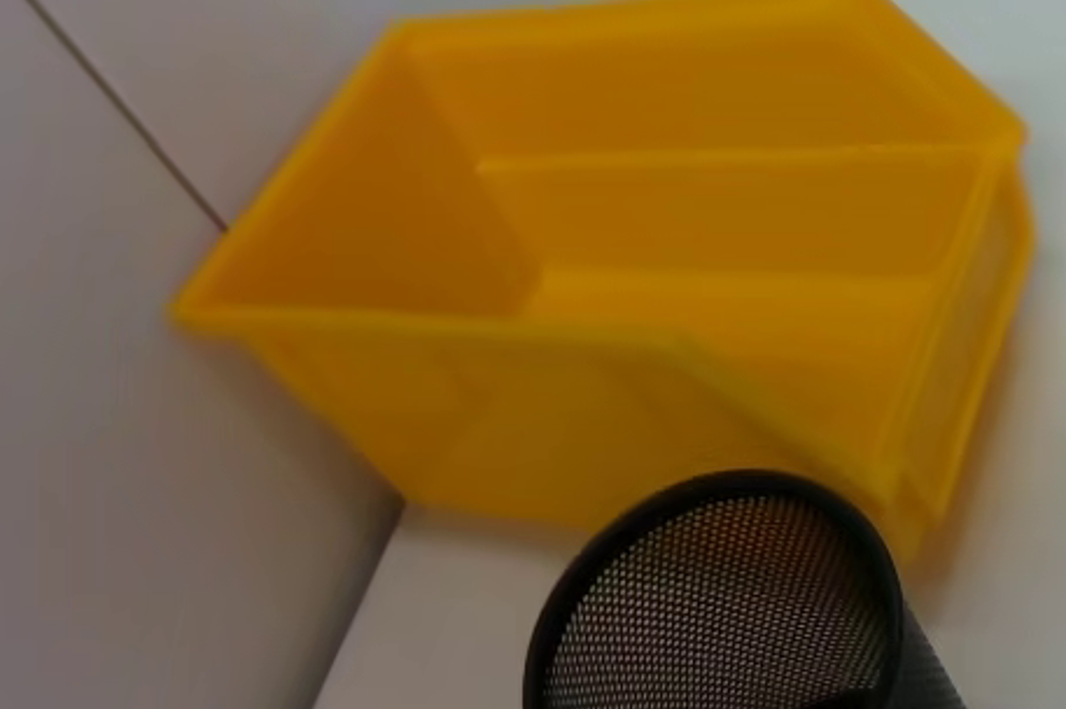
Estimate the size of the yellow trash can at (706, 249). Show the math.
Real size ≈ 24.3 cm
Endpoints: (247, 209), (1023, 277)
Size in pixels = sqrt((1023 - 247)^2 + (277 - 209)^2) = 779 px
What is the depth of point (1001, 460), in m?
0.422
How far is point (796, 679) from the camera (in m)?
0.370
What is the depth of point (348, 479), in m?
0.499
